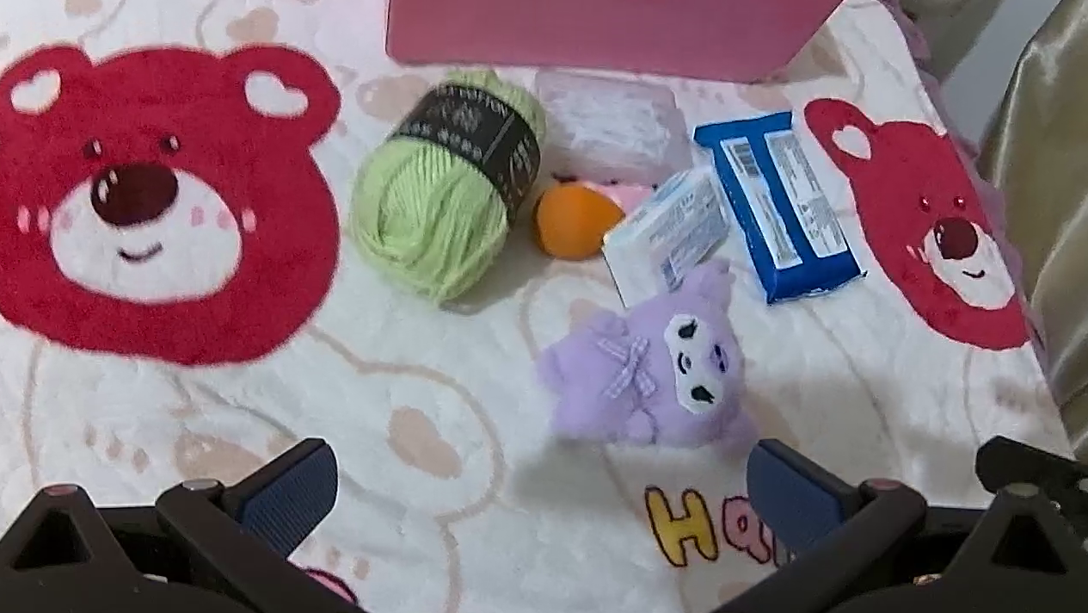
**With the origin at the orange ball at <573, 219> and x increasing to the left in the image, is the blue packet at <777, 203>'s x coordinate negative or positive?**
Negative.

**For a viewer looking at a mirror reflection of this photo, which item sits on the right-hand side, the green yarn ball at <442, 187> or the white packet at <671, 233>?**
The green yarn ball.

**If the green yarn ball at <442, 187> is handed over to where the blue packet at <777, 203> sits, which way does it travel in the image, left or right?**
Right.

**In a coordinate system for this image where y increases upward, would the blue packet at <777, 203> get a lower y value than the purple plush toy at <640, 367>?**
No.

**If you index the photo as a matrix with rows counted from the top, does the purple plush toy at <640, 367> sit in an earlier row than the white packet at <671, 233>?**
No.

